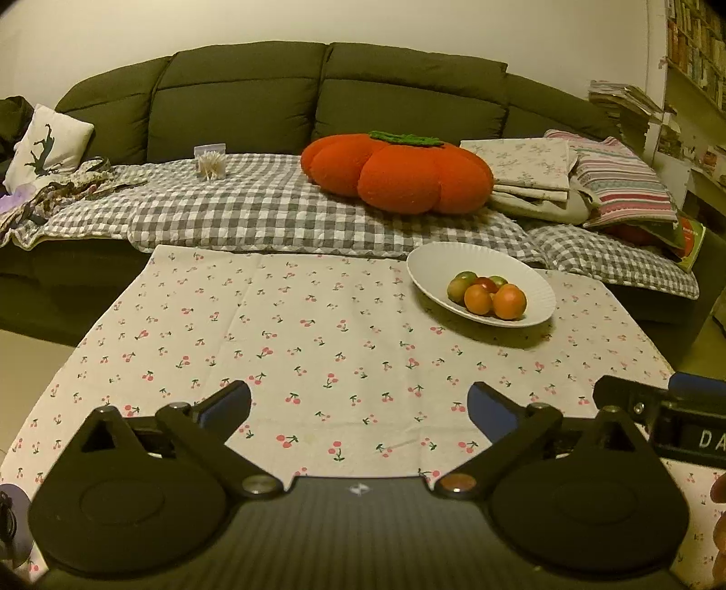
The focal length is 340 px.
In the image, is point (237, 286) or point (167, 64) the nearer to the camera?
point (237, 286)

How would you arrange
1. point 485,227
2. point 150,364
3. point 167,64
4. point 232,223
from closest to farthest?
point 150,364, point 232,223, point 485,227, point 167,64

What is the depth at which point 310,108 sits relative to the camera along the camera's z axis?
905mm

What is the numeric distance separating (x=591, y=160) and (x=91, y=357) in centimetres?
104.2

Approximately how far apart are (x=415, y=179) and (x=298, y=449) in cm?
41.2

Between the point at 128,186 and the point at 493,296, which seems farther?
the point at 128,186

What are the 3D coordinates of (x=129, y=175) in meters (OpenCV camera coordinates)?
(-0.659, -0.373, 0.751)

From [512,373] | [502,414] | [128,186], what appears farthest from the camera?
[128,186]

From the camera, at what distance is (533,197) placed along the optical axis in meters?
0.659

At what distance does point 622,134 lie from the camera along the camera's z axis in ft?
2.931

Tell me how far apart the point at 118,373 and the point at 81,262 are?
41.4 centimetres

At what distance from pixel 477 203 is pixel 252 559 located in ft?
1.914

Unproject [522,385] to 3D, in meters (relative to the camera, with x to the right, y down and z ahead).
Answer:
(0.173, 0.085, 0.322)

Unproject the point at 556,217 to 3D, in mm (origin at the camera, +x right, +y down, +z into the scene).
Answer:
(440, -198, 646)

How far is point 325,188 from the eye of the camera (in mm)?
547

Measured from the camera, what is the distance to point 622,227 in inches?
25.17

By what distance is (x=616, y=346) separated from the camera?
388mm

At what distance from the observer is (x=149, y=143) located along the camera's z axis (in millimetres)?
885

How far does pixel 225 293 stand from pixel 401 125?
0.772 m

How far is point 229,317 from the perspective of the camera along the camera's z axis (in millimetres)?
379

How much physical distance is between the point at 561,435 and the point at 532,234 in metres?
0.715

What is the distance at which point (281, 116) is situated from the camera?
34.72 inches

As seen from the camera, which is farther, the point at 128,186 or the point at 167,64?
the point at 167,64
